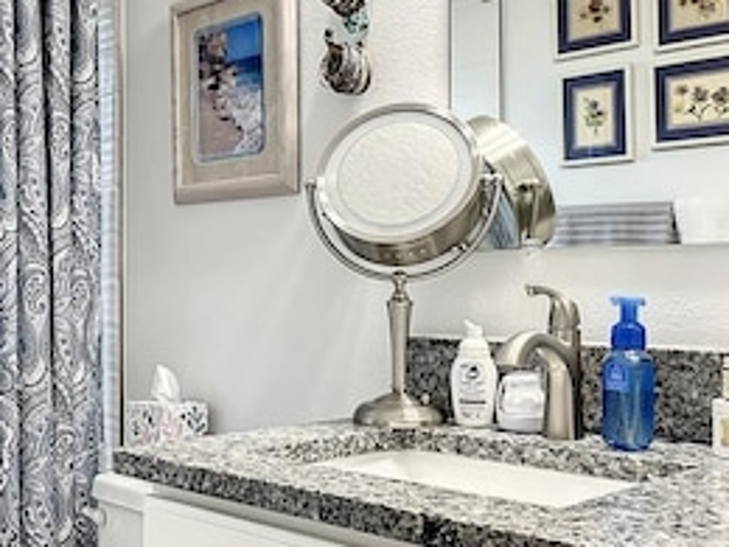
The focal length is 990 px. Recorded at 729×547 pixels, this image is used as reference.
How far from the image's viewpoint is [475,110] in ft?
5.04

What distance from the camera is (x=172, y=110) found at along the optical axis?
2.04 metres

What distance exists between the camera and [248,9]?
1.87 metres

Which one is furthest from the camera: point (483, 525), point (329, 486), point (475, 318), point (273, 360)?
point (273, 360)

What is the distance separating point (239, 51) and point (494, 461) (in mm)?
961

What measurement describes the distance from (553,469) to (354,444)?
29 cm

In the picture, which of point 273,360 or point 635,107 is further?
point 273,360

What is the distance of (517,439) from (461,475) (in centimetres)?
9

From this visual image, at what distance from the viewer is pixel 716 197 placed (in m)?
1.32

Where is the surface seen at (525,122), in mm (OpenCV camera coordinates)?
(238, -227, 1487)

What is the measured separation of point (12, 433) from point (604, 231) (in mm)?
1180

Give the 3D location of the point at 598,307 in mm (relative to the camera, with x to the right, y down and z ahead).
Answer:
(330, 47, 1428)

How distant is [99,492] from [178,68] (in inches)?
34.1

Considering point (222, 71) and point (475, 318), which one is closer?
point (475, 318)

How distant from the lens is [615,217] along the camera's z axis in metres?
1.41

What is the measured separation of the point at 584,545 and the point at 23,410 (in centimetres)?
139

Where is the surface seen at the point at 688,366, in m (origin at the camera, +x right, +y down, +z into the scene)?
(0.42, 0.12, 1.31)

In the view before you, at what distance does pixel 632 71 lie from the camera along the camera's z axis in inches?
55.1

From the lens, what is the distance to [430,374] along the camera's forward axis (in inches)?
61.5

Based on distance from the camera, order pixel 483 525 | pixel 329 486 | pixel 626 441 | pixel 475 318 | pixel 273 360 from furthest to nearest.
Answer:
pixel 273 360, pixel 475 318, pixel 626 441, pixel 329 486, pixel 483 525

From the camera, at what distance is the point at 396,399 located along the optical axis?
4.89 feet

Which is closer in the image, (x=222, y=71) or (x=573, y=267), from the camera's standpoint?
(x=573, y=267)

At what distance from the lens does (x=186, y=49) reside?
2.00 meters
